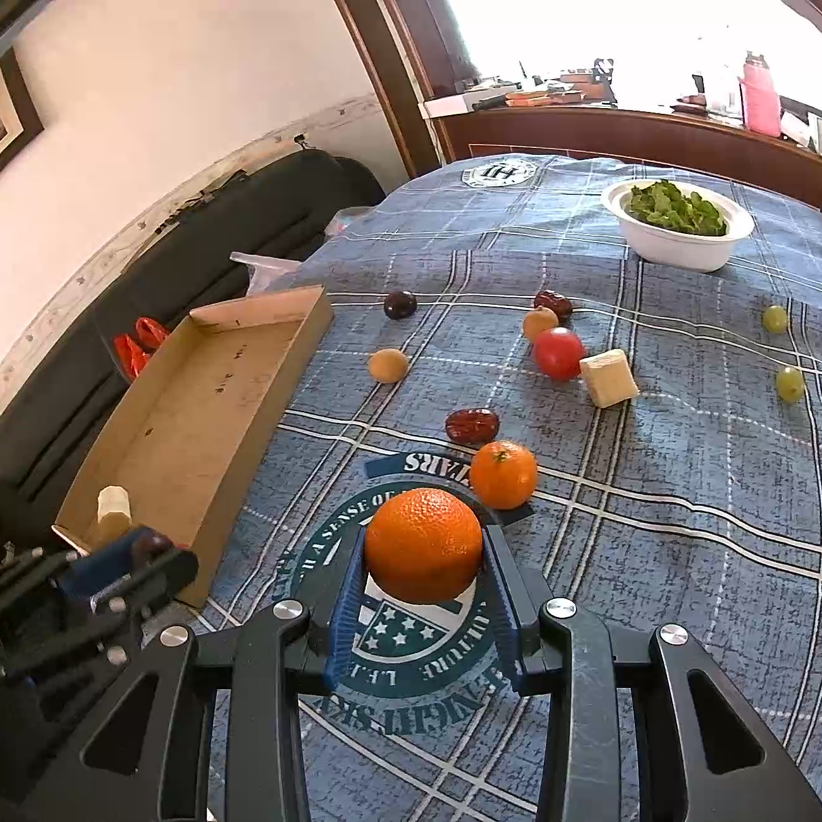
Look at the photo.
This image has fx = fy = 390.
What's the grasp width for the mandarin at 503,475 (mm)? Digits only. 34
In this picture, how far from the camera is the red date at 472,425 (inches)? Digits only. 9
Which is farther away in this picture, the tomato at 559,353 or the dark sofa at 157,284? dark sofa
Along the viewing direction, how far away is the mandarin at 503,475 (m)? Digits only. 0.18
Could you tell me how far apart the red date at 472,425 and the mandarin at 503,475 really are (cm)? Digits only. 5
